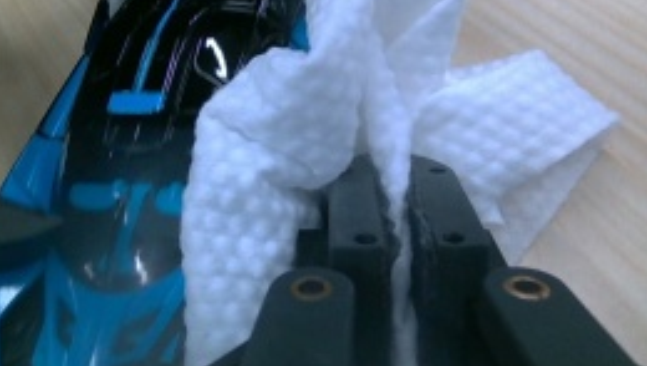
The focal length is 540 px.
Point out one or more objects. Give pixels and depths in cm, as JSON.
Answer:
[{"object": "wipe", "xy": [312, 158], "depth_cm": 8.1}]

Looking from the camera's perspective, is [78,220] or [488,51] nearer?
[78,220]

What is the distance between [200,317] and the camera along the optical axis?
73 mm

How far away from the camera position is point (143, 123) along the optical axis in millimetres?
105

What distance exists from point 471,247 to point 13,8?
0.603 ft

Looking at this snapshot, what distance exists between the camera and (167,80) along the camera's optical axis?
0.106 m

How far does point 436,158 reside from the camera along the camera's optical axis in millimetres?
92

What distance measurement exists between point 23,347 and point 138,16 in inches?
2.73

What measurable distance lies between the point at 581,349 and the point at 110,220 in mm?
82

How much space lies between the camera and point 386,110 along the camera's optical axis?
0.293 feet

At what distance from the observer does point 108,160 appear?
10.5 centimetres

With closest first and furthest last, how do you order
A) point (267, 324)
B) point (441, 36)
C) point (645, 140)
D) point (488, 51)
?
point (267, 324) < point (441, 36) < point (645, 140) < point (488, 51)

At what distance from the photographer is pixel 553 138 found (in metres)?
0.094

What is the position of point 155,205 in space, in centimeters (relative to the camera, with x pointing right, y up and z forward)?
(-3.1, -0.4, 10.1)

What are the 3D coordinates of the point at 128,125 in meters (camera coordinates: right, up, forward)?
(-0.038, 0.011, 0.106)

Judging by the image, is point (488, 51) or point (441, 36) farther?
point (488, 51)

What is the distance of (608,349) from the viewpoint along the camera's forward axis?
0.052 m

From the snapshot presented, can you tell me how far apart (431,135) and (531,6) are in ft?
0.236
